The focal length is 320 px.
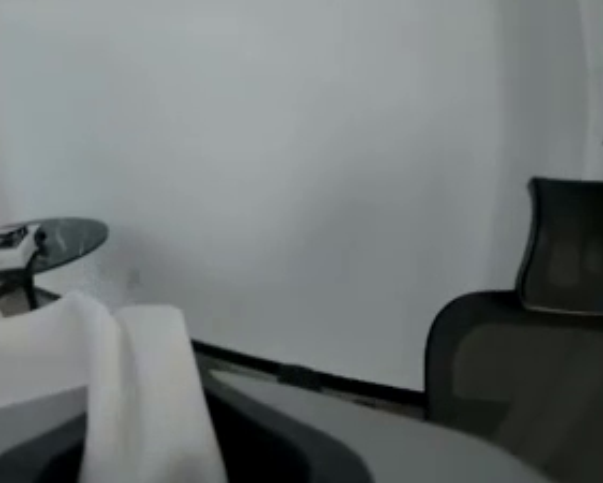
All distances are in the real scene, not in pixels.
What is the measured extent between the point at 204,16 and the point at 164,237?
98.2 centimetres

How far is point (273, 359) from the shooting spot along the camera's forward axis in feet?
4.936

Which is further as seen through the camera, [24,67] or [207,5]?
[24,67]

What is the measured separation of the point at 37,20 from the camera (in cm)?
111.9

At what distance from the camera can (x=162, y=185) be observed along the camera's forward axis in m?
1.320

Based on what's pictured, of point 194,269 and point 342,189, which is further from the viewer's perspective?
point 194,269

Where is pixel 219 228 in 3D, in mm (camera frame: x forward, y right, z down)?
(1333, -334, -52)

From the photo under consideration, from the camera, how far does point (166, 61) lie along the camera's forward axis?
112.4cm

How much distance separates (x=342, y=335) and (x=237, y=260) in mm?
534

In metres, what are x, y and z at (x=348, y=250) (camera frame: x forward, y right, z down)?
(1.256, 0.174, 0.032)

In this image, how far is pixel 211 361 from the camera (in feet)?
5.017

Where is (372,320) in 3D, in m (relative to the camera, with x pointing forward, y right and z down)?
(1.333, 0.283, 0.308)

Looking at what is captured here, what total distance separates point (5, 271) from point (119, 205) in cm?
72.2

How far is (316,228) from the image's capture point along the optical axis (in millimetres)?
1253

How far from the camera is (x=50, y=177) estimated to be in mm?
1433

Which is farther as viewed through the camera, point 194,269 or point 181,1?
point 194,269

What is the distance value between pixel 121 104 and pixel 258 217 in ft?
2.692

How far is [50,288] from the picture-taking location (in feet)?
5.724

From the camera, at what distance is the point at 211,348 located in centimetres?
154.7

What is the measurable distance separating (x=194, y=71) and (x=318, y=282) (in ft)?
3.180

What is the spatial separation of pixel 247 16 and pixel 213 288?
1.148m
